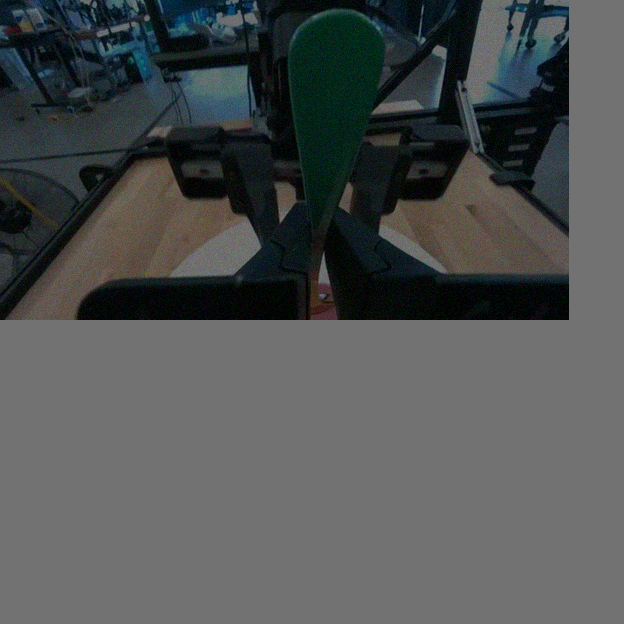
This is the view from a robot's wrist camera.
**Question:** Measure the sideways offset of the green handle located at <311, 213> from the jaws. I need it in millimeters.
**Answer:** Something like 3 millimeters left.

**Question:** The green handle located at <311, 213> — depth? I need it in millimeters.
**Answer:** Roughly 82 millimeters.

